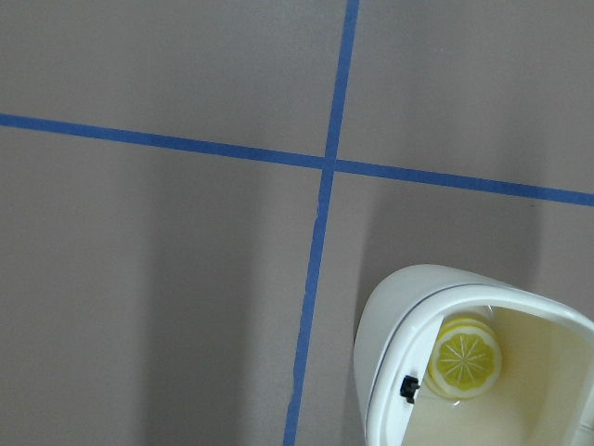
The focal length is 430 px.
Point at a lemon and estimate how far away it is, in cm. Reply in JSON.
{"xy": [469, 361], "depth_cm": 34.7}
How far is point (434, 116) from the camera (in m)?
0.354
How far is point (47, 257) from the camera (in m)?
0.367
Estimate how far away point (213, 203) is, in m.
0.361
